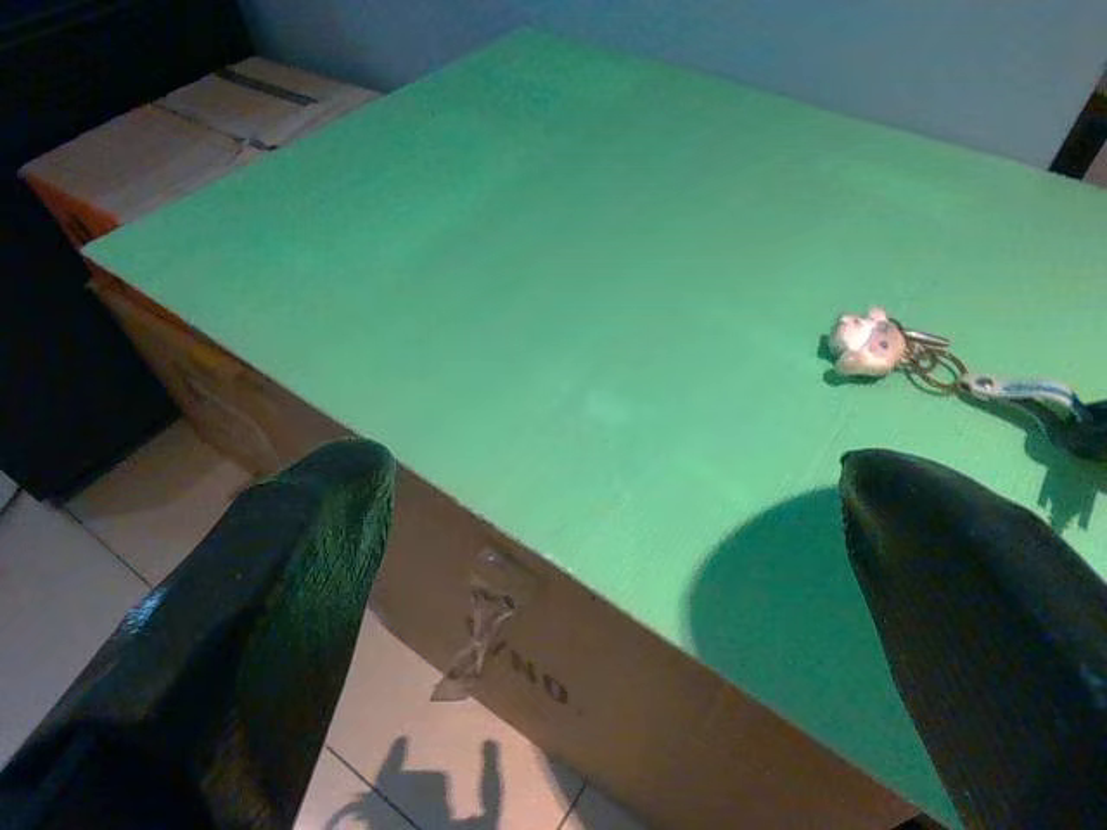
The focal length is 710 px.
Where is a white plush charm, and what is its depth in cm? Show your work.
Position in the image: (867, 344)
Edges: (861, 317), (876, 376)
Size in the image = √((876 − 861)² + (376 − 317)²) = 61 px
Actual size ≈ 3.1 cm
Distance = focal length × actual size / size in the image = 710 × 3.1 / 61 = 36.1 cm
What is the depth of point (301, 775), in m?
0.075
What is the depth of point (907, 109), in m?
0.520
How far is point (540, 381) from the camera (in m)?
0.367
